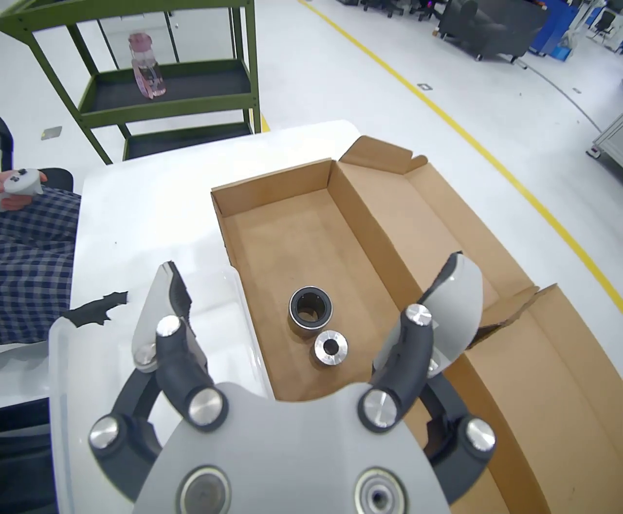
**Which edge should a side-to-side scan start from, left or right, if the cylindrical bearing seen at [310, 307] is meant to come ahead of the bottle seen at [148, 75]?**
right

**Shove the cylindrical bearing toward the bottle seen at [148, 75]: does it go left or right in this picture?**
left

**Suppose someone insists the cylindrical bearing is not farther from the camera than the bottle seen at [148, 75]. Are they wrong or right?**
right

